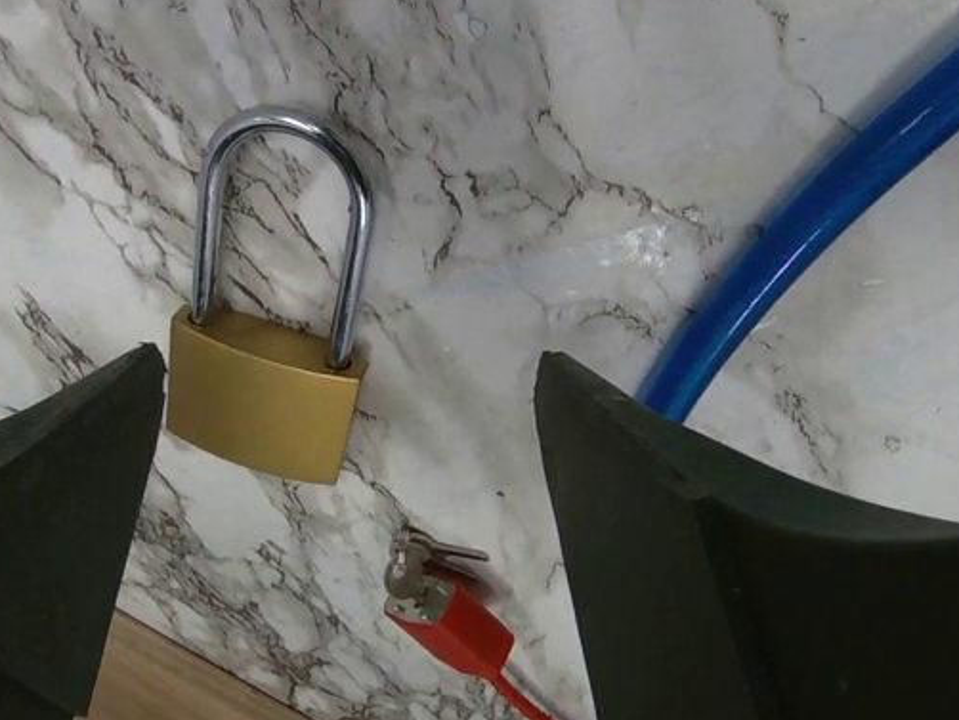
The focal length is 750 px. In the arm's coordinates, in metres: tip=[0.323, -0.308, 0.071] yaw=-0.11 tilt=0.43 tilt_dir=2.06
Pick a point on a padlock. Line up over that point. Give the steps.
Padlock: at (264, 392)
Going straight down, the gripper lands at: (411, 246)
Error right in the picture ≈ -0.038 m
Error up in the picture ≈ -0.043 m
Picture right, in the arm's axes = (cos(yaw), sin(yaw)) = (cos(-0.11), sin(-0.11)) = (0.994, -0.110)
Picture up, in the arm's axes = (-sin(yaw), cos(yaw)) = (0.110, 0.994)
Move = error right × picture right + error up × picture up = -0.038 × (0.994, -0.110) + (-0.043) × (0.110, 0.994) = (-0.043, -0.039) m
Goal = tip + move = (0.323, -0.308) + (-0.043, -0.039) = (0.280, -0.347) m
Distance to move = √((-0.043)² + (-0.039)²) = 0.058 m
Lined up to begin with (within 0.02 m)? 0.058 ≥ 0.02, so no
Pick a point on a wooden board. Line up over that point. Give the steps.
Wooden board: at (161, 688)
Going straight down, the gripper lands at: (411, 246)
Error right in the picture ≈ -0.108 m
Error up in the picture ≈ -0.227 m
Picture right, in the arm's axes = (cos(yaw), sin(yaw)) = (cos(-0.11), sin(-0.11)) = (0.994, -0.110)
Picture up, in the arm's axes = (-sin(yaw), cos(yaw)) = (0.110, 0.994)
Move = error right × picture right + error up × picture up = -0.108 × (0.994, -0.110) + (-0.227) × (0.110, 0.994) = (-0.132, -0.214) m
Goal = tip + move = (0.323, -0.308) + (-0.132, -0.214) = (0.191, -0.522) m
Distance to move = √((-0.132)² + (-0.214)²) = 0.251 m
Lined up to begin with (within 0.02 m)? 0.251 ≥ 0.02, so no
